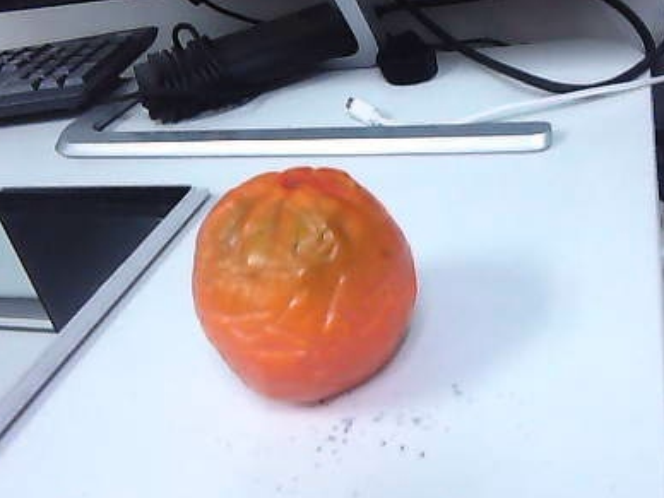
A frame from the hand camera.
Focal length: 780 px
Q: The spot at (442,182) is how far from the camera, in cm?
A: 37.4
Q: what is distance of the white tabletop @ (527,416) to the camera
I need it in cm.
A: 23.9
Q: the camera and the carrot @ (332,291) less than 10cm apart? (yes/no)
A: not in view
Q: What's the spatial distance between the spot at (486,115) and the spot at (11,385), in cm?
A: 27.0
